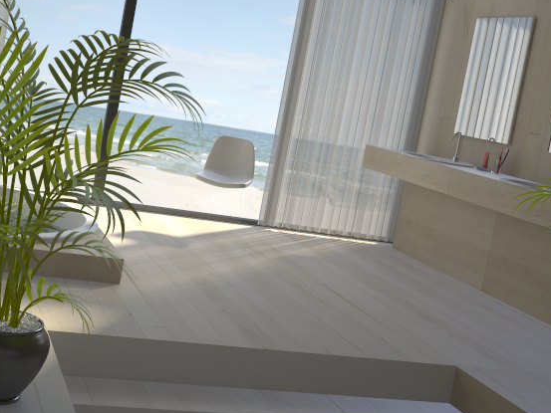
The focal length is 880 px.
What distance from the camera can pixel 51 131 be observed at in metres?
2.72

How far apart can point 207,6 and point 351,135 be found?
10.3 meters

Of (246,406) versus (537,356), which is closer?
(246,406)

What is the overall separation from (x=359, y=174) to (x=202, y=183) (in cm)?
1026

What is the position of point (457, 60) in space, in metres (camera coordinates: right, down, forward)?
(1.39, -1.12, 6.80)

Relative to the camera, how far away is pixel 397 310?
4.94 metres

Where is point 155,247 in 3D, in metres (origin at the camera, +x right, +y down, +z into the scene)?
(-0.72, 0.25, 5.32)

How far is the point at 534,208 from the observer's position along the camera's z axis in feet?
16.4

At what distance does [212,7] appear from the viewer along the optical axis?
1651cm

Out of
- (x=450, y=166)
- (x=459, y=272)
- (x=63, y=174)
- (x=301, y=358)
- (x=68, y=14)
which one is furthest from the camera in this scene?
(x=68, y=14)

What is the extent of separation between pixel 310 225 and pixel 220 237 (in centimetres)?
105

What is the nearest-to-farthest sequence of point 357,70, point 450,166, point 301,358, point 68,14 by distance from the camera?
point 301,358
point 450,166
point 357,70
point 68,14

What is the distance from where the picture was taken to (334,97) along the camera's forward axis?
6.79 m

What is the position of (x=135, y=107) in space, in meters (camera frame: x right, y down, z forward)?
(-2.67, -1.87, 16.54)

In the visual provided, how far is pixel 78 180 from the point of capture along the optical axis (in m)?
2.44

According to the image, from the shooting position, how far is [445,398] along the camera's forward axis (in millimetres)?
4092

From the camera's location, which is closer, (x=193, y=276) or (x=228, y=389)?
(x=228, y=389)

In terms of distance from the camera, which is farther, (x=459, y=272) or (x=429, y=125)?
(x=429, y=125)

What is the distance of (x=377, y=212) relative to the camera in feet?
23.3

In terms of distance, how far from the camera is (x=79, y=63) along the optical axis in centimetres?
265

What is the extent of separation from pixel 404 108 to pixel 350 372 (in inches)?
138

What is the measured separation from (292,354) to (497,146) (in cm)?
305

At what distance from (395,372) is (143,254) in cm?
173
